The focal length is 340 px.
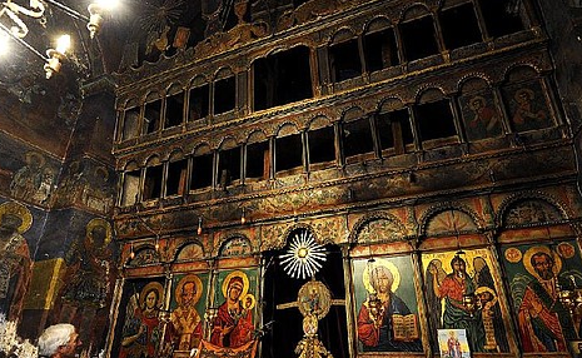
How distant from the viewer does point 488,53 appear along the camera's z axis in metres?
6.27

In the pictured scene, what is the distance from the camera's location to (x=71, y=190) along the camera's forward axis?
28.5 ft

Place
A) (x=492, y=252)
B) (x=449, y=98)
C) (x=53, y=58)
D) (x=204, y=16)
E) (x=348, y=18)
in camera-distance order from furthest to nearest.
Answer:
(x=204, y=16) → (x=348, y=18) → (x=449, y=98) → (x=492, y=252) → (x=53, y=58)

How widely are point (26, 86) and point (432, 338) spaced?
1097 centimetres

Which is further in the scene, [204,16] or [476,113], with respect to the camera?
[204,16]

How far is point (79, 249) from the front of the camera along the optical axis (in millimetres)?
8220

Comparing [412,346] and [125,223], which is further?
[125,223]

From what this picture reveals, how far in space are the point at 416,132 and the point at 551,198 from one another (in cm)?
247

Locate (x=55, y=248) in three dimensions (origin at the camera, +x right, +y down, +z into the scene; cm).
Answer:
(-548, 163, 800)

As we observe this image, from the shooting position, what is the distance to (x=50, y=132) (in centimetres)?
924

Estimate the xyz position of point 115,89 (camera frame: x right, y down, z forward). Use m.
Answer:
(-5.48, -2.80, 10.78)

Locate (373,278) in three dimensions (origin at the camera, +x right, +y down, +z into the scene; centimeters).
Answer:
(151, 181, 600)

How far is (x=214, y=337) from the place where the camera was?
666cm

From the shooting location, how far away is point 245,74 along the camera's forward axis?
8983 millimetres

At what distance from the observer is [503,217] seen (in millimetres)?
5478

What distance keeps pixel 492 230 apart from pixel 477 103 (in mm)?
2439

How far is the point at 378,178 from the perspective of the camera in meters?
6.48

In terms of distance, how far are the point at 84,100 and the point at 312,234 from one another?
831 centimetres

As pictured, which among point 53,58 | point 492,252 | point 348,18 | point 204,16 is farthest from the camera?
point 204,16

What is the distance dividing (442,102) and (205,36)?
7108 millimetres

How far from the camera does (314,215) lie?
688cm

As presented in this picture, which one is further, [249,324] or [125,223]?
[125,223]

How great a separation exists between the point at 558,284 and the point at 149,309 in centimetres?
812
